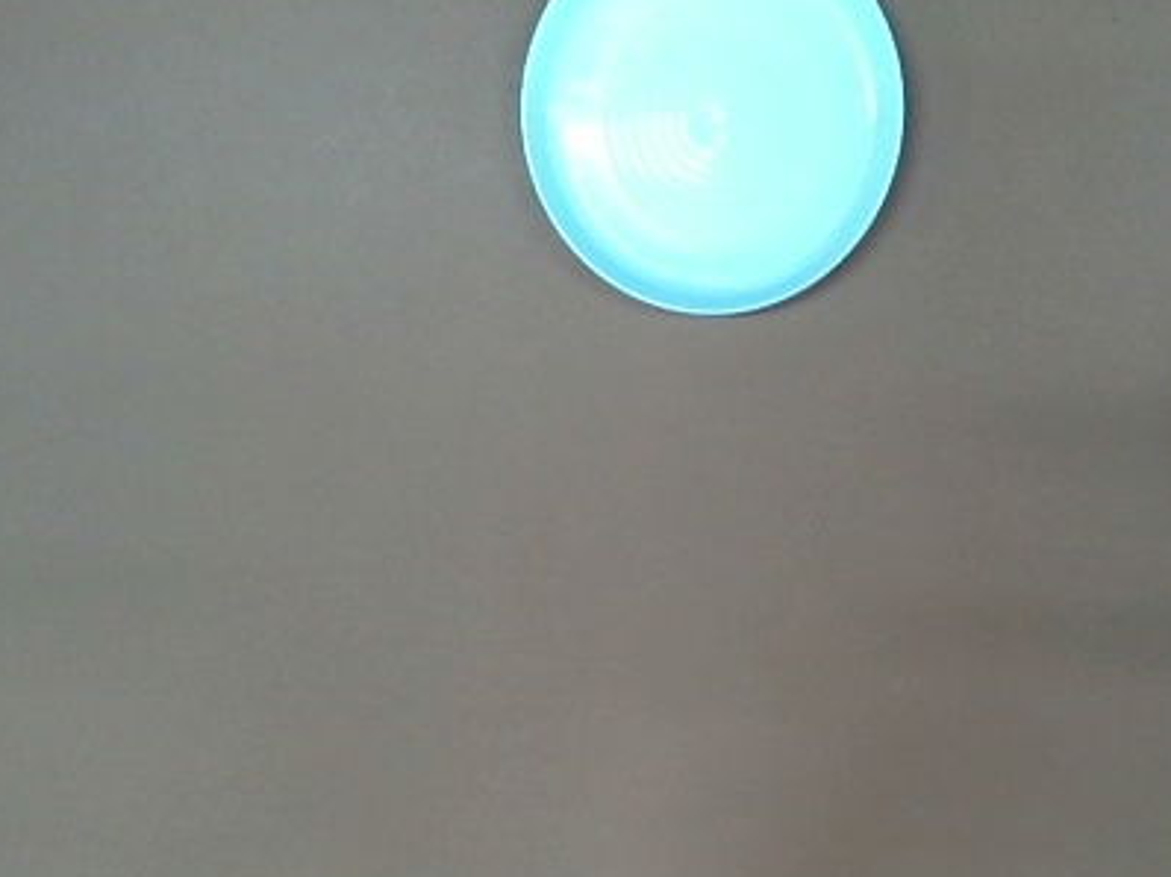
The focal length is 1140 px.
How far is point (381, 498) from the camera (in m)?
0.632
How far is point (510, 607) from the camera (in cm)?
64.5
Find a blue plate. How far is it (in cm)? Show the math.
Position in the image: (713, 98)
Opposite edges: (522, 108), (901, 108)
Size in pixels = 901 - 522 = 379 px
Physical size ≈ 18.4 cm
Distance = focal length · physical size / size in pixels = 1140 · 18.4 / 379 = 55.3 cm
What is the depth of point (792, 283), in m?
0.571
